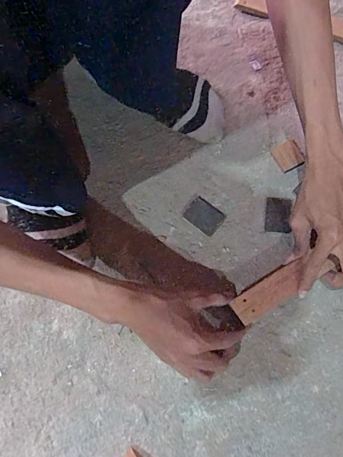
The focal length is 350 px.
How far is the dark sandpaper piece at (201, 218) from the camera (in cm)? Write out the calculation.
Endpoints: (188, 203), (219, 227)
Real size ≈ 5.5 cm
Size in pixels = sqrt((219 - 188)^2 + (227 - 203)^2) = 39 px
Distance = focal length * real size / size in pixels = 350 * 5.5 / 39 = 49.4 cm
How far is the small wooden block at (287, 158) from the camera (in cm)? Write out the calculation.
Endpoints: (281, 142), (294, 168)
Real size ≈ 4.3 cm
Size in pixels = sqrt((294 - 281)^2 + (168 - 142)^2) = 29 px
Distance = focal length * real size / size in pixels = 350 * 4.3 / 29 = 51.9 cm
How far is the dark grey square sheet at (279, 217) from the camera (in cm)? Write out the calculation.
Endpoints: (278, 197), (278, 232)
Real size ≈ 5.0 cm
Size in pixels = 232 - 197 = 35 px
Distance = focal length * real size / size in pixels = 350 * 5.0 / 35 = 50.0 cm
